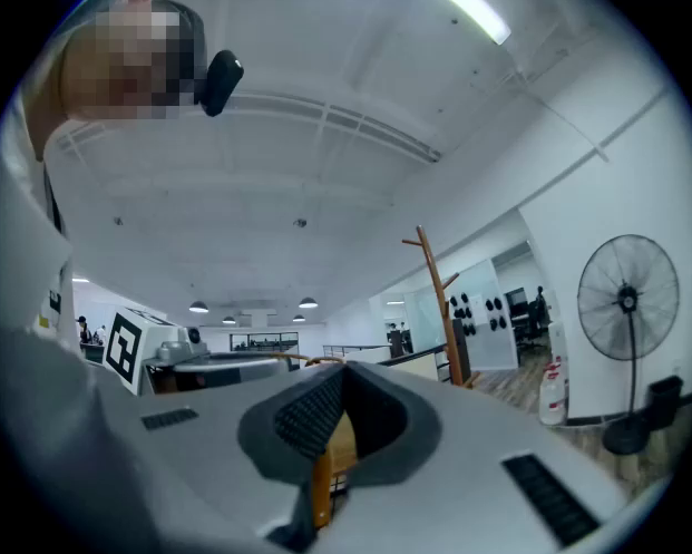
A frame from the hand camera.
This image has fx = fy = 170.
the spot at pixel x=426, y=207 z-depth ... 232 centimetres
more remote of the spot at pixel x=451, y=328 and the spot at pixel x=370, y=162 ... The spot at pixel x=370, y=162
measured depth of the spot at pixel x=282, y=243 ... 375 centimetres
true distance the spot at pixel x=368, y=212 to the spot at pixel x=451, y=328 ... 312 centimetres
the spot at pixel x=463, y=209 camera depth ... 175 centimetres
